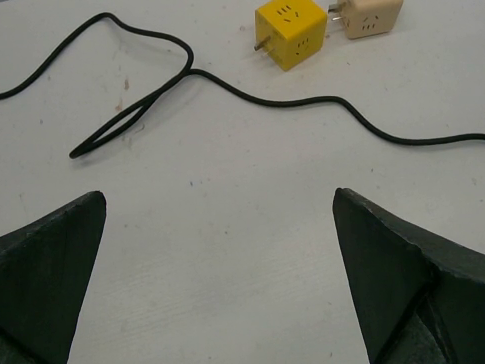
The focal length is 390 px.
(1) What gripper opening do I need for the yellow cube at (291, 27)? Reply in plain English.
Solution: 0.086 meters
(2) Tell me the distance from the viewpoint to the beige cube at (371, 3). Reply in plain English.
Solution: 0.436 meters from the camera.
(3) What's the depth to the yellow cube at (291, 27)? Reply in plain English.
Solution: Close to 0.423 meters.
